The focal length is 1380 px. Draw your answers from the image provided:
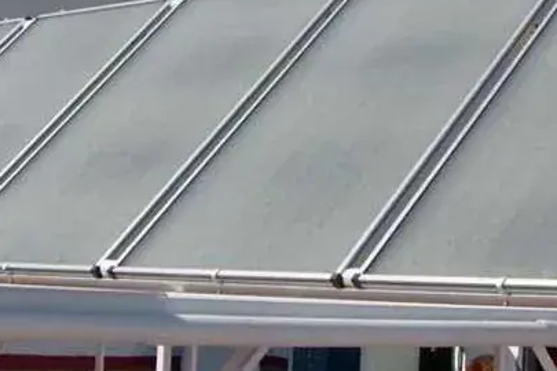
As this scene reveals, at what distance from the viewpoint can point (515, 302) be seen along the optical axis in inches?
175

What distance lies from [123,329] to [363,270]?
1.72 metres

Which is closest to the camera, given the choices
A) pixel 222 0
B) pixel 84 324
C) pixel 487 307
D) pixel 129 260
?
pixel 84 324

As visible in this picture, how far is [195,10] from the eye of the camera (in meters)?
8.11

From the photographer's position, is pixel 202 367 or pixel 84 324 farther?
pixel 202 367

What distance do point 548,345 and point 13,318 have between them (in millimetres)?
1731

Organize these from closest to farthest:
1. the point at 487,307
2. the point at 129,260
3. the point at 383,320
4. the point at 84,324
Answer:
the point at 84,324 → the point at 383,320 → the point at 487,307 → the point at 129,260

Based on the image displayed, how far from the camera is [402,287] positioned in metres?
4.62

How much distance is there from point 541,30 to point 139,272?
6.64ft

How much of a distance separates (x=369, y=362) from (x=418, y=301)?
10.3m

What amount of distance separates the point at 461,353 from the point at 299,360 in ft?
6.62

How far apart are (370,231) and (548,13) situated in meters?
1.53

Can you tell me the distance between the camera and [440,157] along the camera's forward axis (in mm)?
5345

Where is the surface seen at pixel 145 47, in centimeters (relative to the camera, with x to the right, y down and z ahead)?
(-76, -79, 785)

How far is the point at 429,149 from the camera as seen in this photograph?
5.41m

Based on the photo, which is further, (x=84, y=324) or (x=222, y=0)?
(x=222, y=0)

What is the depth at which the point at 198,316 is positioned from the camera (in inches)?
135

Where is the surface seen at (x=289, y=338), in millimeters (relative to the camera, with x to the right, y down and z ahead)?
(28, 386, 3503)

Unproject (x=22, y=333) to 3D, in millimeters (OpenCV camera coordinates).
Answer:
(-563, 325, 3053)

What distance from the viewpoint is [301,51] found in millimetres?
6739

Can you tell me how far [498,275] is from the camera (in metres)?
4.58

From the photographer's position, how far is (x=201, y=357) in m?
8.17

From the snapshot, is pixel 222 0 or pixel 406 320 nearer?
pixel 406 320
